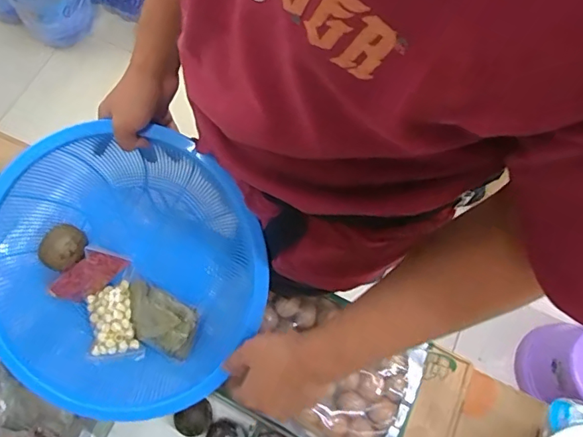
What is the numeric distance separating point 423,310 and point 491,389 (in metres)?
0.434

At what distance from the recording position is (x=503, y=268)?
386mm

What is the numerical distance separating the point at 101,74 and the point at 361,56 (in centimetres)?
162.7

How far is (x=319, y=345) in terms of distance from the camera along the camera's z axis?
0.454 metres

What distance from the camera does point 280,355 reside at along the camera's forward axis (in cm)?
47.3

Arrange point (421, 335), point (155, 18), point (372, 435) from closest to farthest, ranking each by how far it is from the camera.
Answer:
point (421, 335) < point (155, 18) < point (372, 435)

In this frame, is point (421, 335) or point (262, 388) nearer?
point (421, 335)

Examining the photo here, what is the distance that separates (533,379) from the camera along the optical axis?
1226 millimetres

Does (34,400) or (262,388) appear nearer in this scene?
(262,388)

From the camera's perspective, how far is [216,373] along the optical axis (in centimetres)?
56.9

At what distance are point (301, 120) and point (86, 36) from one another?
1.547 meters

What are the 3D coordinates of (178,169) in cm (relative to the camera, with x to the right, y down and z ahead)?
(-15.4, -6.8, 62.5)

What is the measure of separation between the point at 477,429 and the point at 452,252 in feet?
1.432

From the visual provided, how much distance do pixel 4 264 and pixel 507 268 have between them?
0.558 metres

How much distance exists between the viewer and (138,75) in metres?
0.488

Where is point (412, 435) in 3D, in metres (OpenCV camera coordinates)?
(0.160, 0.292, 0.702)

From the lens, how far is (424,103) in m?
0.225

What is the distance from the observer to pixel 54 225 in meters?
0.608

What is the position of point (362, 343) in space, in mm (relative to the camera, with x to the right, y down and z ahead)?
(60, 108, 439)

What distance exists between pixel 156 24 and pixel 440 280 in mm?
365

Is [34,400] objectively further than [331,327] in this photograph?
Yes

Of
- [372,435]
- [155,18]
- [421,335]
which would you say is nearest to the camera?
[421,335]

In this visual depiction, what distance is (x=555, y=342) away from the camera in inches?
48.60
